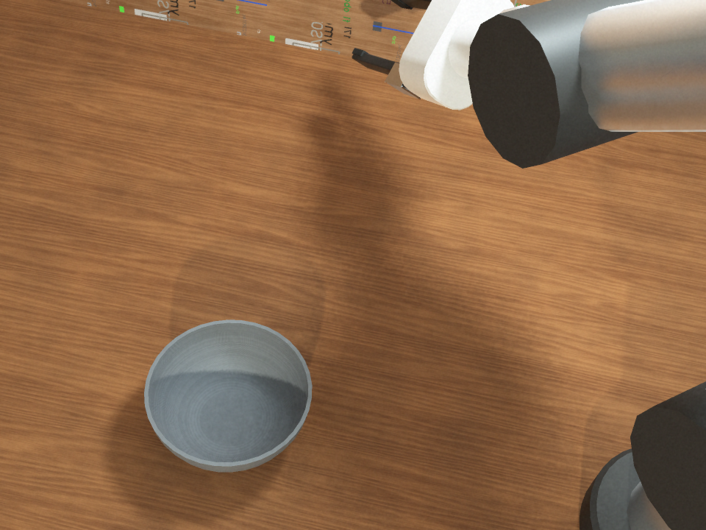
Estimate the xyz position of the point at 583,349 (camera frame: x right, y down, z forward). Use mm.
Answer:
(206, 75, 778)

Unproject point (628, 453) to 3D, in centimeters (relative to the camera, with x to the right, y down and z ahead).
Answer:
(21.5, 14.6, 68.0)

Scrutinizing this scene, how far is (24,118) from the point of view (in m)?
0.896

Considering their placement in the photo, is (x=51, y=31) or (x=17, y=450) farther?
(x=51, y=31)

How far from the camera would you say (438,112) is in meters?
0.953

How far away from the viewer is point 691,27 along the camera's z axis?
44.1cm

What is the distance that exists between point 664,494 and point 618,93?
0.257 meters

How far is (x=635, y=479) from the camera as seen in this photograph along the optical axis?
0.666m

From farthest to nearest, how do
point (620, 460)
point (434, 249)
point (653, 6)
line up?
point (434, 249) > point (620, 460) > point (653, 6)

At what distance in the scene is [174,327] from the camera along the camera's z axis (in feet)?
2.482

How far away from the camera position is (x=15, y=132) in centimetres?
88.3

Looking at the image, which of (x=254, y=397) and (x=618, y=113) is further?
(x=254, y=397)

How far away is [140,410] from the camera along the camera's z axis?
706mm

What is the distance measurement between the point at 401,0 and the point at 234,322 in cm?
34.0

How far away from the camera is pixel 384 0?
0.932 meters

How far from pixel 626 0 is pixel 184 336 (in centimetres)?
40.4

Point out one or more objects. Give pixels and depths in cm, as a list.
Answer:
- bowl (228,395): 71.6 cm

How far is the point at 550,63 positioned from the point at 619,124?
2.17 inches
